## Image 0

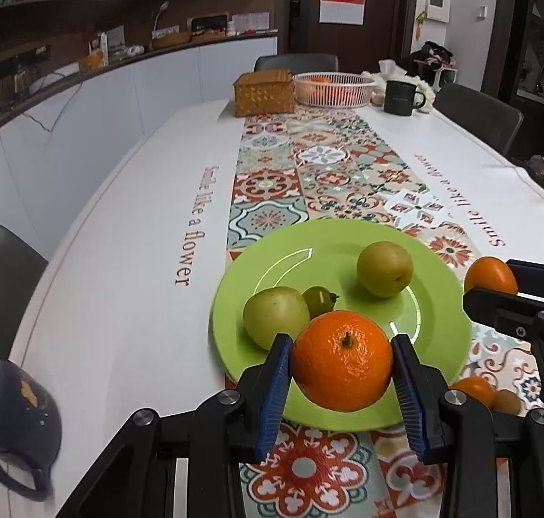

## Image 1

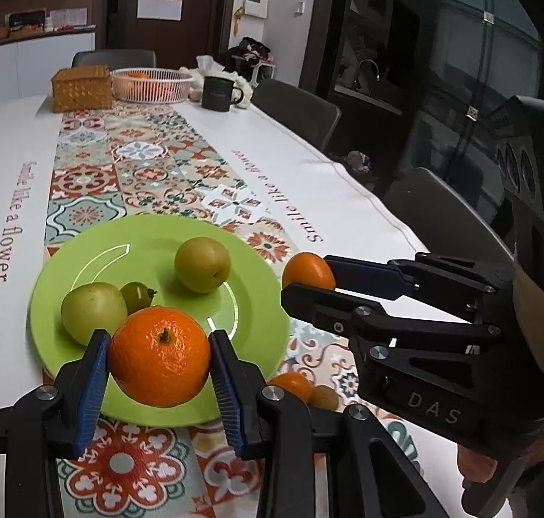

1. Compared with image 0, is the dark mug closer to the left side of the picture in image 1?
Yes.
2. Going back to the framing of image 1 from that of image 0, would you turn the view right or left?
Right.
